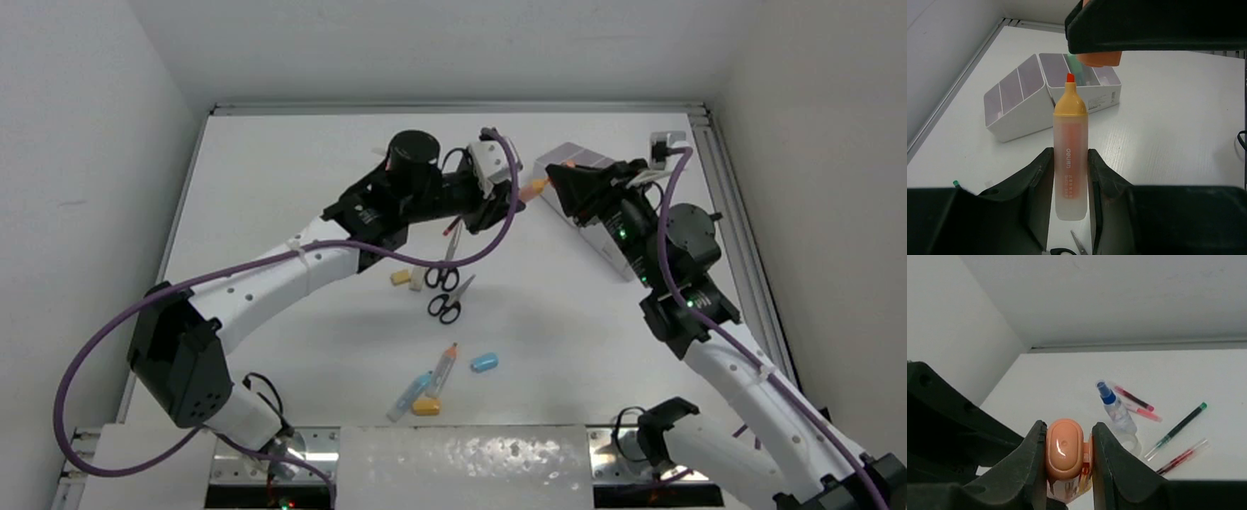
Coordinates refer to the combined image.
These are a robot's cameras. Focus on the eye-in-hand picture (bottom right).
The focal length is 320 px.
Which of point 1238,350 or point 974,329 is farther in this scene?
point 974,329

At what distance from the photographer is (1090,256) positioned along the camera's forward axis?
0.71 meters

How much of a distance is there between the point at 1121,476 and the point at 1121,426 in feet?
1.60

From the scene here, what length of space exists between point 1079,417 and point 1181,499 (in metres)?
0.65

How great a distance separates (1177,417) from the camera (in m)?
0.56

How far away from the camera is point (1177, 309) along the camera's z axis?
69.8cm

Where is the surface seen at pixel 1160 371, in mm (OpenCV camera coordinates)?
(171, -24, 661)

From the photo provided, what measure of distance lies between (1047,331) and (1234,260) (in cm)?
57.3

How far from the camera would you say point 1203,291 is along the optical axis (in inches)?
25.03

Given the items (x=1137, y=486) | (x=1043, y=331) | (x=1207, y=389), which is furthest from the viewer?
(x=1043, y=331)

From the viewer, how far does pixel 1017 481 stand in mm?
81

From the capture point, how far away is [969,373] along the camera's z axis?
974mm

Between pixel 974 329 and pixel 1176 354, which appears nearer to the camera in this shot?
pixel 1176 354

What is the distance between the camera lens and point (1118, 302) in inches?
30.15

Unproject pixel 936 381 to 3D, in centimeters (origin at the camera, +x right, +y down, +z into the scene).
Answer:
(-8.4, -0.1, 19.0)

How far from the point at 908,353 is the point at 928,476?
0.77 m

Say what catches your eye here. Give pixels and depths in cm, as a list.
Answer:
- blue-capped bottle (1114, 410): 53.8 cm

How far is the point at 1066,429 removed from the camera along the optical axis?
12.2 centimetres
